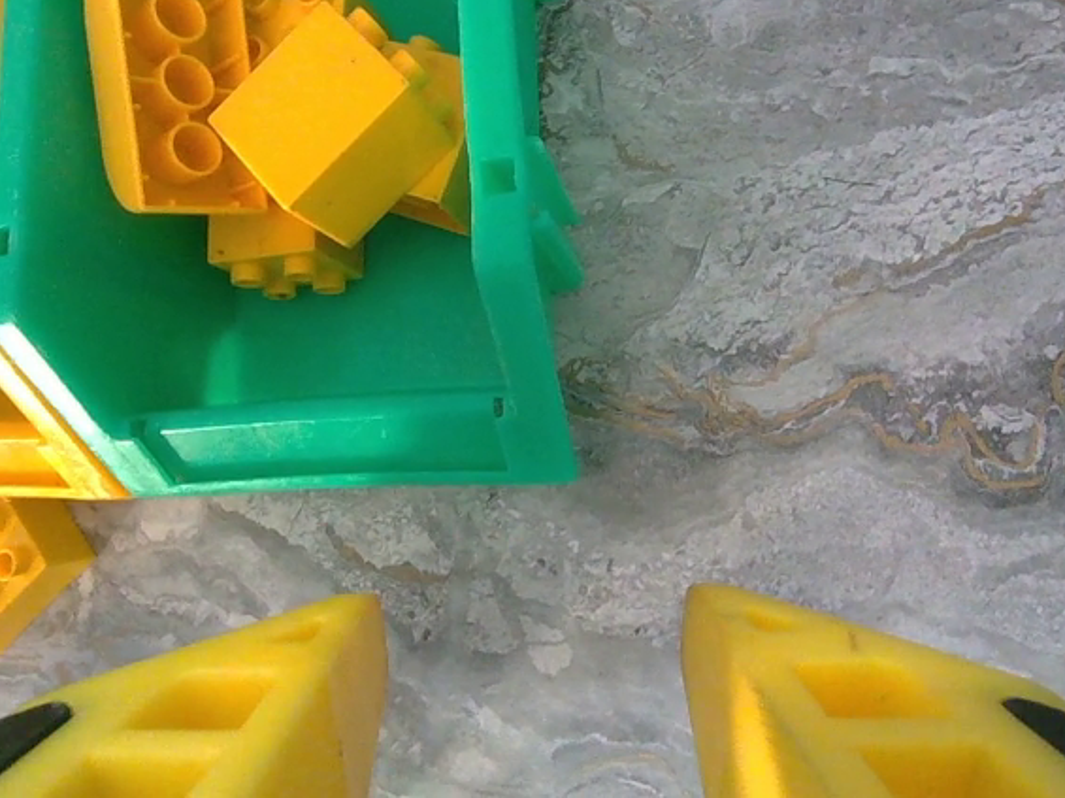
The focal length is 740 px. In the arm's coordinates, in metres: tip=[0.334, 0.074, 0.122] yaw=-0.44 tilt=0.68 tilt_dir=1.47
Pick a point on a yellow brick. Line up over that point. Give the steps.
Yellow brick: pixel (332, 123)
Going straight down, the gripper lands at: (636, 554)
Offset right in the image: about -0.053 m
Offset up in the image: about 0.096 m
Image right, in the arm's axes = (cos(yaw), sin(yaw)) = (cos(-0.44), sin(-0.44)) = (0.905, -0.426)
Image up, in the arm's axes = (-sin(yaw), cos(yaw)) = (0.426, 0.905)
Move = offset right * image right + offset up * image up = -0.053 * (0.905, -0.426) + 0.096 * (0.426, 0.905) = (-0.007, 0.109) m
Target = tip + move = (0.334, 0.074) + (-0.007, 0.109) = (0.327, 0.183) m
Distance to move = sqrt((-0.007)^2 + 0.109^2) = 0.109 m
Already lined up (within 0.02 m)? 0.109 >= 0.02, so no
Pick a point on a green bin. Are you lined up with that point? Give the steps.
Green bin: pixel (232, 353)
Going straight down, the gripper lands at: (636, 554)
Offset right in the image: about -0.119 m
Offset up in the image: about 0.060 m
Image right, in the arm's axes = (cos(yaw), sin(yaw)) = (cos(-0.44), sin(-0.44)) = (0.905, -0.426)
Image up, in the arm's axes = (-sin(yaw), cos(yaw)) = (0.426, 0.905)
Move = offset right * image right + offset up * image up = -0.119 * (0.905, -0.426) + 0.060 * (0.426, 0.905) = (-0.082, 0.105) m
Target = tip + move = (0.334, 0.074) + (-0.082, 0.105) = (0.252, 0.179) m
Distance to move = sqrt((-0.082)^2 + 0.105^2) = 0.133 m
Lined up (within 0.02 m)? 0.133 >= 0.02, so no
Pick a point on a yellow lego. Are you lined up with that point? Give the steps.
Yellow lego: pixel (19, 551)
Going straight down, the gripper lands at: (636, 554)
Offset right in the image: about -0.181 m
Offset up in the image: about 0.001 m
Image right, in the arm's axes = (cos(yaw), sin(yaw)) = (cos(-0.44), sin(-0.44)) = (0.905, -0.426)
Image up, in the arm's axes = (-sin(yaw), cos(yaw)) = (0.426, 0.905)
Move = offset right * image right + offset up * image up = -0.181 * (0.905, -0.426) + 0.001 * (0.426, 0.905) = (-0.163, 0.078) m
Target = tip + move = (0.334, 0.074) + (-0.163, 0.078) = (0.171, 0.152) m
Distance to move = sqrt((-0.163)^2 + 0.078^2) = 0.181 m
Lined up (within 0.02 m)? 0.181 >= 0.02, so no
